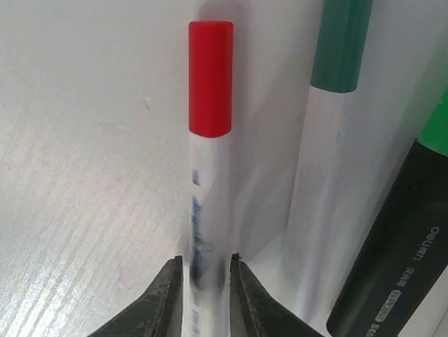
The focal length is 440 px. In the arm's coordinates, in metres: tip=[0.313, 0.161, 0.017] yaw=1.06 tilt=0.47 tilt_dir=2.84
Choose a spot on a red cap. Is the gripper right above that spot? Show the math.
Red cap: pixel (212, 32)
Going straight down, the gripper lands at: (206, 265)
Error right in the picture: about 0.002 m
Error up in the picture: about 0.074 m
Picture right, in the arm's axes = (cos(yaw), sin(yaw)) = (cos(1.06), sin(1.06)) = (0.489, 0.872)
Picture up, in the arm's axes = (-sin(yaw), cos(yaw)) = (-0.872, 0.489)
Move = error right * picture right + error up * picture up = 0.002 * (0.489, 0.872) + 0.074 * (-0.872, 0.489) = (-0.064, 0.038) m
Goal = tip + move = (0.313, 0.161) + (-0.064, 0.038) = (0.249, 0.199) m
Distance to move = sqrt((-0.064)^2 + 0.038^2) = 0.074 m
Lined up (within 0.02 m)? 0.074 >= 0.02, so no
